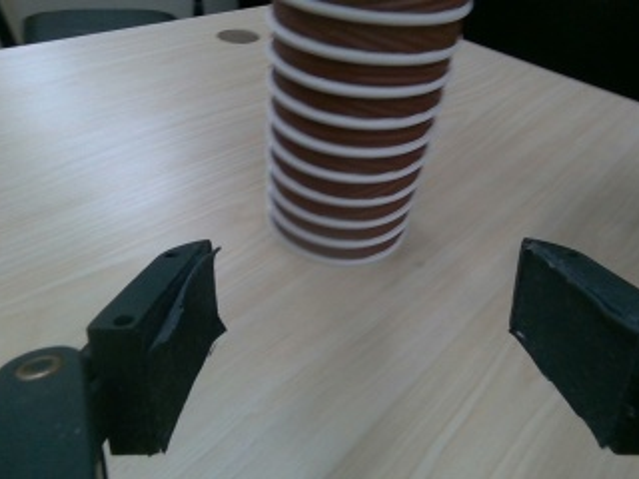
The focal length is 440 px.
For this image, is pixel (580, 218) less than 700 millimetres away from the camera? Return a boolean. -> true
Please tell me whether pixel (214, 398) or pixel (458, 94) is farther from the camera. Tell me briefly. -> Pixel (458, 94).
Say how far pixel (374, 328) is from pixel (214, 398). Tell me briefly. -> Somewhere around 83 millimetres.
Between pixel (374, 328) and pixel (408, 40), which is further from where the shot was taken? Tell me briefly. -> That's pixel (374, 328).
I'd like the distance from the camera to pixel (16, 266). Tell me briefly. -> 230 millimetres or so.
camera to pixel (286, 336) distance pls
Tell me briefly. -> The depth is 212 millimetres.
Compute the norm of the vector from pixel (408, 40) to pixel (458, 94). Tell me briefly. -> Around 294 millimetres, point to point.
